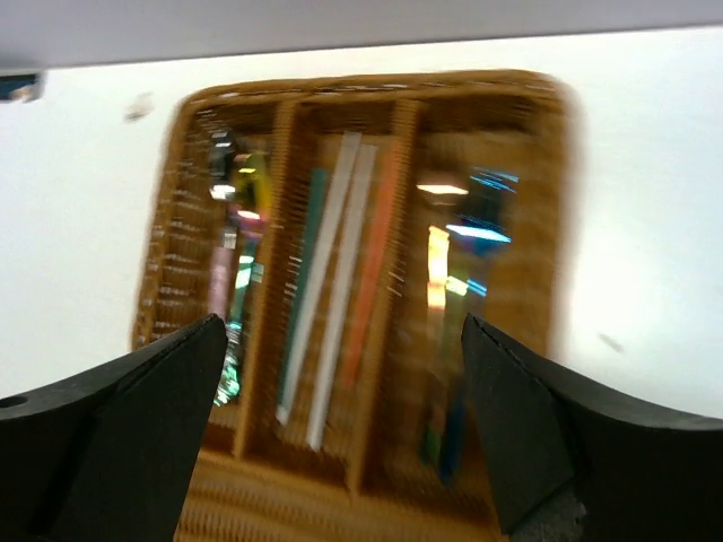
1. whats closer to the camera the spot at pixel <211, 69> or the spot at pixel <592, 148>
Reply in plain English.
The spot at pixel <592, 148>, by the look of it.
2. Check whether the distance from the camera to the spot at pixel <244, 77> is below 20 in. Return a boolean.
True
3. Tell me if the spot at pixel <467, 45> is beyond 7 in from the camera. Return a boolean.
True
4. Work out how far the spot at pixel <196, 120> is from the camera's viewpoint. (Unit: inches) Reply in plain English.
About 13.7 in from the camera.
